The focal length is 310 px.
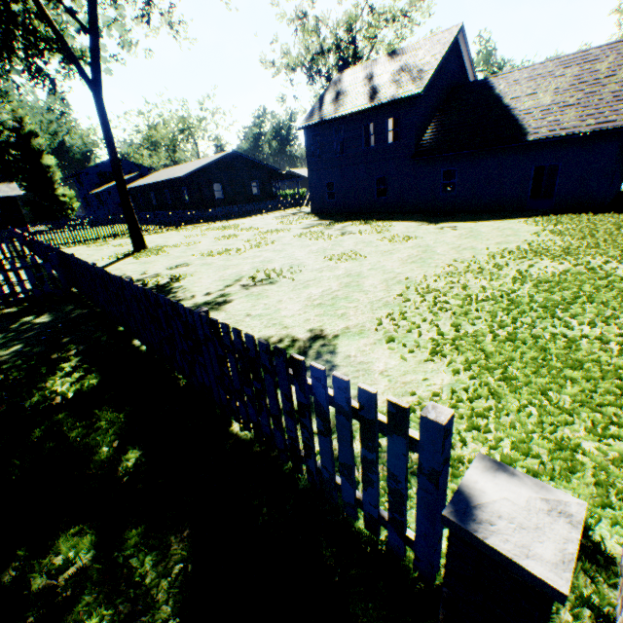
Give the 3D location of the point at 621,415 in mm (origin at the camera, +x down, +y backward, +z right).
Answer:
(997, -2996, 2982)

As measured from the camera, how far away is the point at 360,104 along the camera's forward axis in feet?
73.3

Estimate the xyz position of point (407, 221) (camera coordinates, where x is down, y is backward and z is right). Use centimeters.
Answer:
(-505, -1748, 538)

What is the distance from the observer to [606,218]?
12.2 m

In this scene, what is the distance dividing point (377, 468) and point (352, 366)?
7.97ft

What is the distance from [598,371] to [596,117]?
1780cm

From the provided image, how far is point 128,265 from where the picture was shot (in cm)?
1316

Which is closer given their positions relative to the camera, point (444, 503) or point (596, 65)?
point (444, 503)

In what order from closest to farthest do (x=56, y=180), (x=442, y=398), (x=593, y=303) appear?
(x=442, y=398)
(x=593, y=303)
(x=56, y=180)

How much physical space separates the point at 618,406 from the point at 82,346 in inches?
310

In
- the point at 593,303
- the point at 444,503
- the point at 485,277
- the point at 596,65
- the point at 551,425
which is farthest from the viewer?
the point at 596,65

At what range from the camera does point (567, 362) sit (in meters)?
3.81

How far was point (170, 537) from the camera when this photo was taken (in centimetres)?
238

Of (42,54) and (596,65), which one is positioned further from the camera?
(596,65)

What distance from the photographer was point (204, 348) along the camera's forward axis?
11.0 ft

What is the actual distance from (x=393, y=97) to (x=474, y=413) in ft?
75.4

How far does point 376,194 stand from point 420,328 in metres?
20.7

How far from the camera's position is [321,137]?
25.3 metres

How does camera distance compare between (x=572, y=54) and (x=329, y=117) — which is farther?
(x=329, y=117)

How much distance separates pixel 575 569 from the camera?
1.92m

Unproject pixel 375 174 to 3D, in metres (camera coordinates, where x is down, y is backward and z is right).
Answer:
(-10.12, -23.05, 4.72)

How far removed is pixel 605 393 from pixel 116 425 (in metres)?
5.37

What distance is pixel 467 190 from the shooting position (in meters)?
19.0
